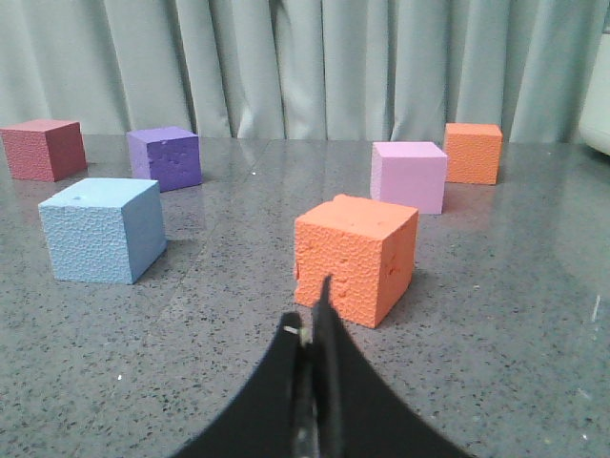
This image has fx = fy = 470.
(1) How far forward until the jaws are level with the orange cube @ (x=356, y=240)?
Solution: 15.4cm
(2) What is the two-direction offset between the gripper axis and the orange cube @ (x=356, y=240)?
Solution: Right 2.8cm, down 3.8cm
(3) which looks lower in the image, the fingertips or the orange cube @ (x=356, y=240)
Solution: The fingertips
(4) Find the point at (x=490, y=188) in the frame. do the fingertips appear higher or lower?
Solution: Lower
